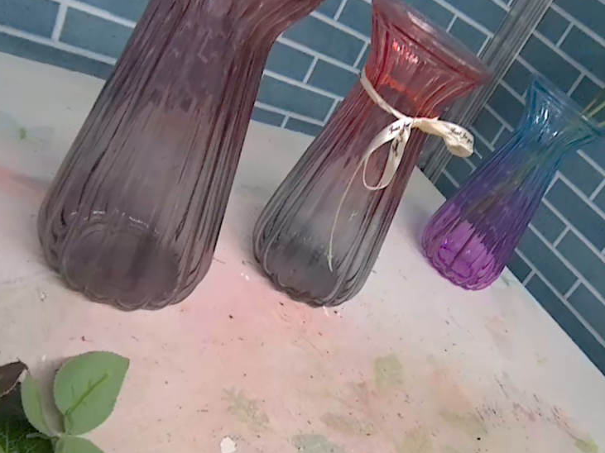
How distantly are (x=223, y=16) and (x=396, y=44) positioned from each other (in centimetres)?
13.3

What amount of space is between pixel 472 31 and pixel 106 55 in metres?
0.52

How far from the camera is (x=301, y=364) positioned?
0.41 meters

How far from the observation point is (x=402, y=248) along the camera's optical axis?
63.6 centimetres

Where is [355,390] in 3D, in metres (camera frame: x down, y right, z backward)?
(0.118, 0.041, -0.411)

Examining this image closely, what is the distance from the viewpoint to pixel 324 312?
0.47 metres

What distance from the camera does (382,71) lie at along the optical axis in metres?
0.40

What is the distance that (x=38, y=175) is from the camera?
1.445 ft

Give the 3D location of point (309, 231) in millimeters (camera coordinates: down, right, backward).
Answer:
(6, 8, -444)

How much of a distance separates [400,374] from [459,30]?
22.13 inches

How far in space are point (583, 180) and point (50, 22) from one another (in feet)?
2.19

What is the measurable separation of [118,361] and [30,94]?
0.28 meters

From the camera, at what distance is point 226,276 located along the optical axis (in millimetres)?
450

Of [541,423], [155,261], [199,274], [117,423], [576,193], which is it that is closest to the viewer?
[117,423]

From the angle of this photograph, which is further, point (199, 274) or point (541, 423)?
point (541, 423)

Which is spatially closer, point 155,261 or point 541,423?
point 155,261

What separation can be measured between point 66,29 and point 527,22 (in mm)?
630

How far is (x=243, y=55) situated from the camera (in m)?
0.32

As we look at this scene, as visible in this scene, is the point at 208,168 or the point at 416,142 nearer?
the point at 208,168

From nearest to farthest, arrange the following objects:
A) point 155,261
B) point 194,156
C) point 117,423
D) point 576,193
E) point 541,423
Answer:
1. point 117,423
2. point 194,156
3. point 155,261
4. point 541,423
5. point 576,193

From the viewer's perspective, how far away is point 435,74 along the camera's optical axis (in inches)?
15.01

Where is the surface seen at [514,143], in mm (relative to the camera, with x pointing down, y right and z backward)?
(-83, 233, -588)

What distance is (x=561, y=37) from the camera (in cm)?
81.4
